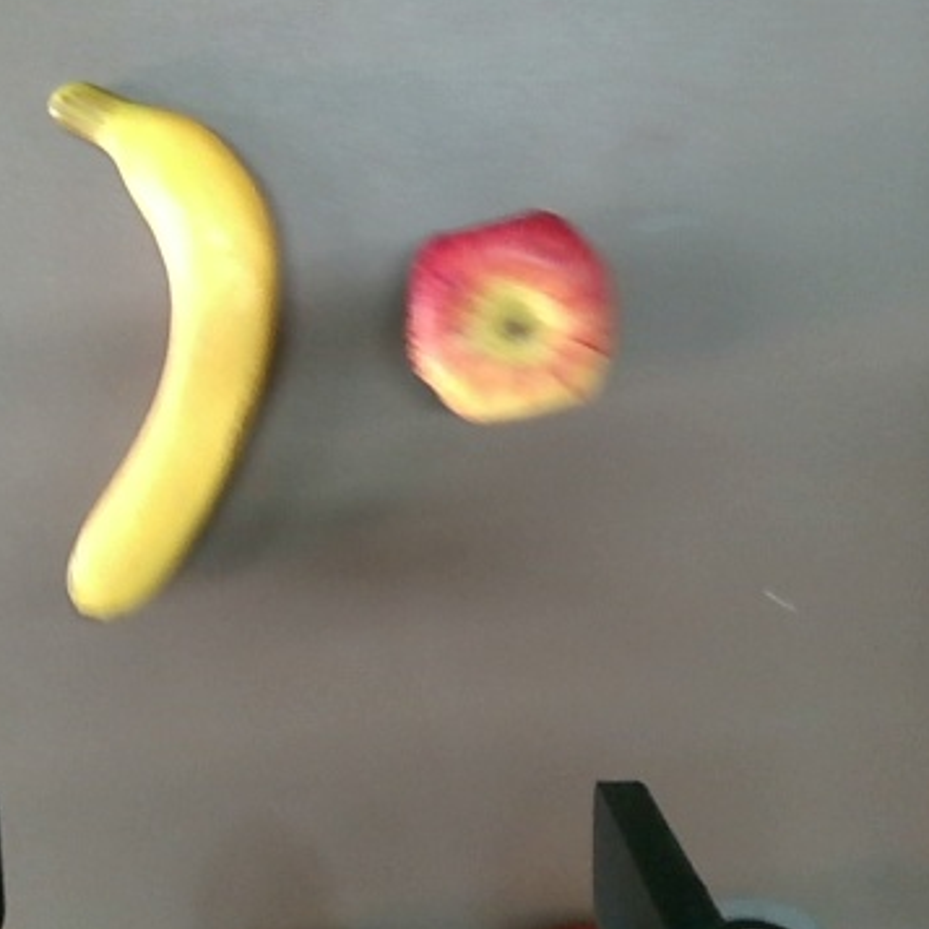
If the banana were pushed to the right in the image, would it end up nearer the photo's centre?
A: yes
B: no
A
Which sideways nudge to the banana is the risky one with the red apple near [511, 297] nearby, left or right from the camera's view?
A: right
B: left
A
